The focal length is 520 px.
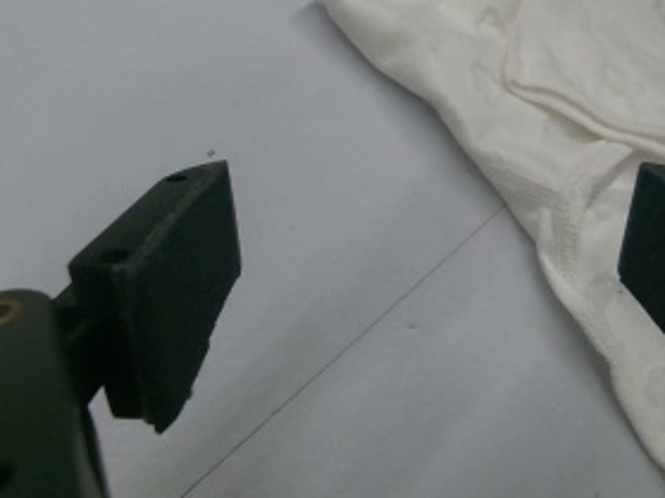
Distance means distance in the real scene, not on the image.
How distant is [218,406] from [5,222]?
83mm

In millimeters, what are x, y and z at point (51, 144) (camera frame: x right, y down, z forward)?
(-87, -33, 172)

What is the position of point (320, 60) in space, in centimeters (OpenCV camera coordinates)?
(-0.4, -6.9, 19.1)

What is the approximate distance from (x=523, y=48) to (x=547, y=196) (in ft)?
0.216

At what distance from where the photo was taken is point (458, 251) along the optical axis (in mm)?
162

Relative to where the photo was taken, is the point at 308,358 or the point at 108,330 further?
the point at 308,358

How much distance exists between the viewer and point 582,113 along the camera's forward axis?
0.583 ft

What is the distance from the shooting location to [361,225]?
0.165 metres

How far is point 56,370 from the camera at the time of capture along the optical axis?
0.214 ft

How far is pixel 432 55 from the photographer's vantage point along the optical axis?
17.1cm

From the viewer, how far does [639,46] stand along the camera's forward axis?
0.192 meters

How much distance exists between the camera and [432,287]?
15.7 cm

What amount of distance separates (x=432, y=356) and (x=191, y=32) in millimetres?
143

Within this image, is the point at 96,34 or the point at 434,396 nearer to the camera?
the point at 434,396

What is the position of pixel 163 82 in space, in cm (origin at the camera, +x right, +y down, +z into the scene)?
(-5.7, -5.7, 18.4)

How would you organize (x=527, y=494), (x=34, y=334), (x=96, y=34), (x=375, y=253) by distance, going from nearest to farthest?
(x=34, y=334) < (x=527, y=494) < (x=375, y=253) < (x=96, y=34)

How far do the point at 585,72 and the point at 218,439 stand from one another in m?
0.177

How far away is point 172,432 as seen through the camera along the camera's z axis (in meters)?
0.139

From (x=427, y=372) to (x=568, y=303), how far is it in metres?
0.047

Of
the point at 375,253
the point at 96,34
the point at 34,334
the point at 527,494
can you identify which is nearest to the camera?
the point at 34,334

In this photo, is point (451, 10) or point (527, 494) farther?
point (451, 10)

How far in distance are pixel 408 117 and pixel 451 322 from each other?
0.248 feet

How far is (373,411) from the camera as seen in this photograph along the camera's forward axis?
0.142 meters
